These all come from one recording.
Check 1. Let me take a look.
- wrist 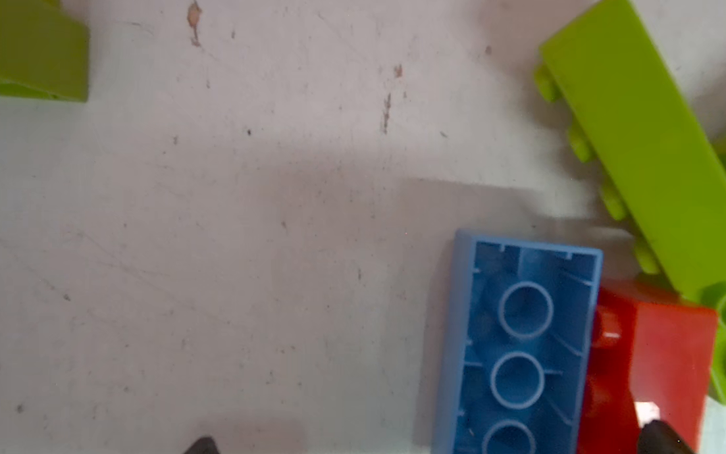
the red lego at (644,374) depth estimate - 9.7 centimetres
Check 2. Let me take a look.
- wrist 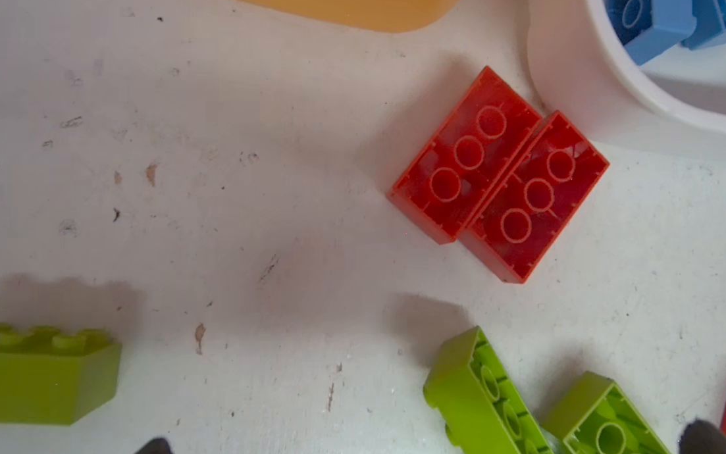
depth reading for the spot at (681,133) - 15.7 centimetres
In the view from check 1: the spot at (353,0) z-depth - 11.9 centimetres
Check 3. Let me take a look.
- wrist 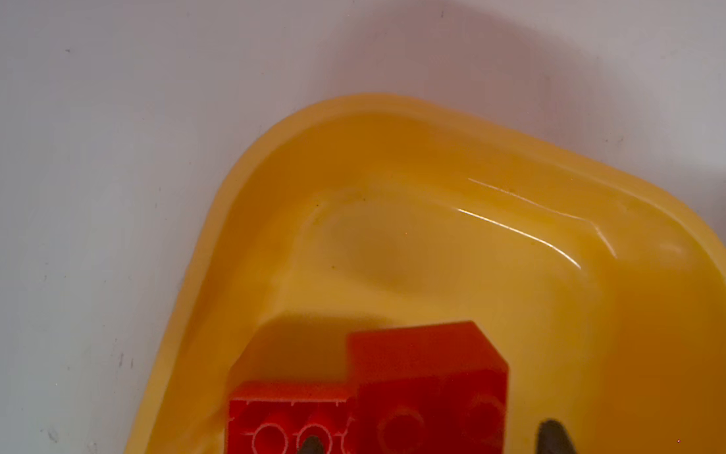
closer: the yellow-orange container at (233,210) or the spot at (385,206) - the yellow-orange container at (233,210)
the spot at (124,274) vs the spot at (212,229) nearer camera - the spot at (212,229)
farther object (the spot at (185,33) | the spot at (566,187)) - the spot at (185,33)
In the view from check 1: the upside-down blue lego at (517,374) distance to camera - 10.9 centimetres
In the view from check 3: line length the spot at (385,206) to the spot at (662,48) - 14.7 centimetres
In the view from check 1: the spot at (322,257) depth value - 12.6 centimetres
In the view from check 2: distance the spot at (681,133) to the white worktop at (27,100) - 25.0 centimetres
